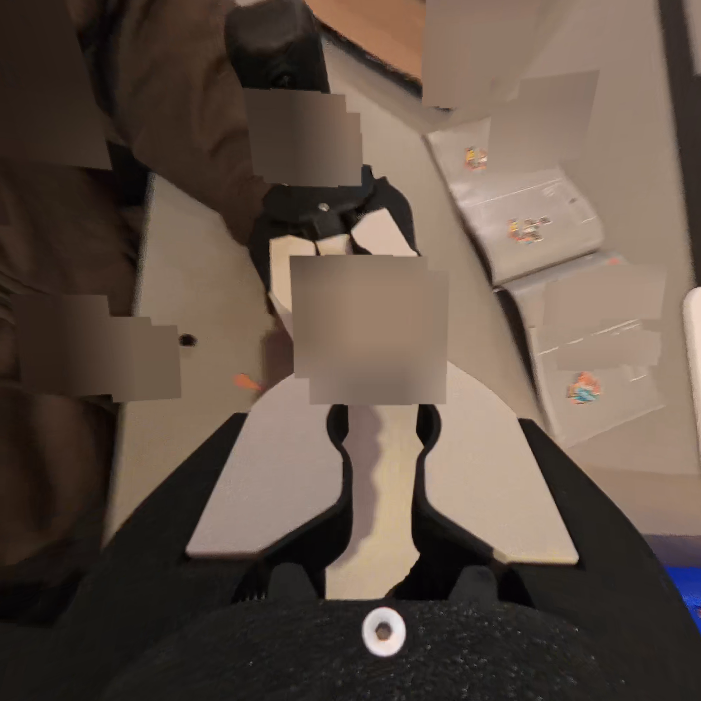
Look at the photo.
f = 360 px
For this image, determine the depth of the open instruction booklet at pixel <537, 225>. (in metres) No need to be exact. 0.36
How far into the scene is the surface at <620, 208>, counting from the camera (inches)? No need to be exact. 15
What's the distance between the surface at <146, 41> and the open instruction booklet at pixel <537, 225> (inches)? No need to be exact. 14
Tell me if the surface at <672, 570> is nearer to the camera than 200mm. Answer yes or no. No
